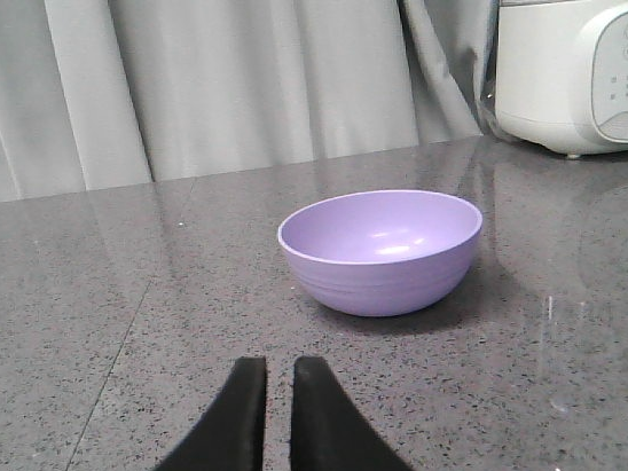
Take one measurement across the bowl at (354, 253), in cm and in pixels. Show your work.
Actual size ≈ 11.5 cm
Edges: (284, 253), (473, 253)
Size in the image = 473 − 284 = 189 px
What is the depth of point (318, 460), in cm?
9.0
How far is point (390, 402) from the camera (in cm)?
29.8
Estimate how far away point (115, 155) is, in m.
0.79
